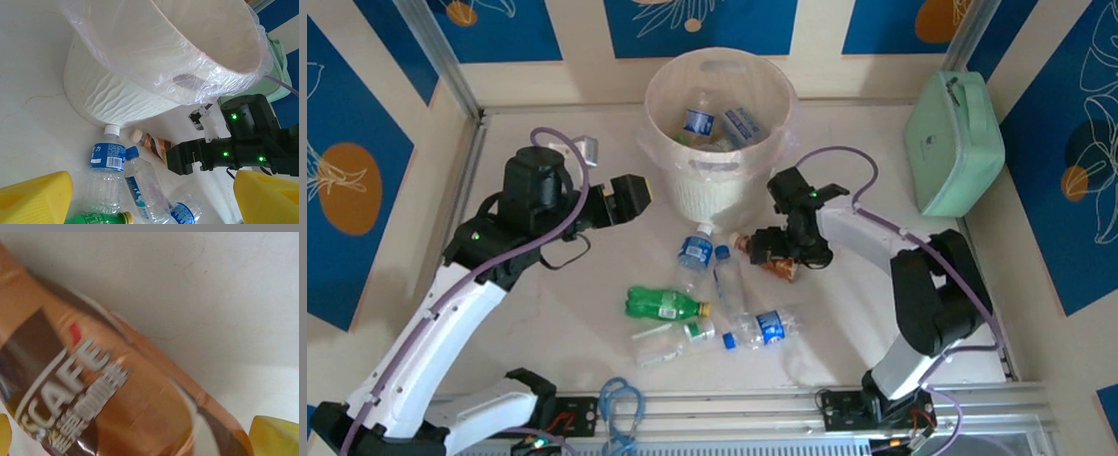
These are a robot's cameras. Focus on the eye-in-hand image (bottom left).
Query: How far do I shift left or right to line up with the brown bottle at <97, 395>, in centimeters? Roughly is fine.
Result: left by 1 cm
